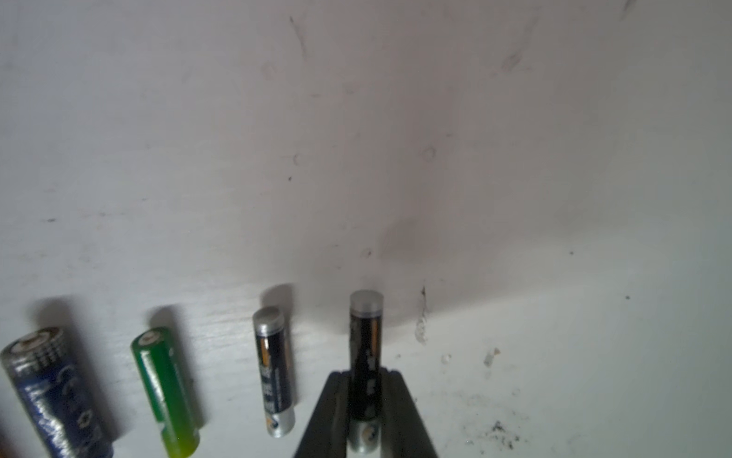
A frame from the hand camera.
Can you tell how far the table @ [542, 173] is from the camera? No need to be exact.
Answer:
roughly 10 centimeters
Length of the straight line joining the slim black battery @ [367, 337] and the table @ [542, 173]? No need to be exact.
Answer:
roughly 7 centimeters
What depth would a depth sensor at the camera report for the slim black battery @ [367, 337]? No need to be exact.
Answer:
roughly 9 centimeters
Say how far the spot at [561, 438] is from the spot at [499, 90]. No need to be exact.
Answer:
roughly 14 centimeters
Does the spot at [561, 438] appear deeper in the image than the spot at [499, 90]?
Answer:
yes
distance the spot at [192, 447] and the spot at [256, 417]
No need to be exact.
Answer:
roughly 2 centimeters
Is the spot at [192, 447] at less than 7 centimeters from the camera?
Answer:
no
Pick the farther one: the spot at [475, 114] or the spot at [256, 417].
Answer:
the spot at [256, 417]
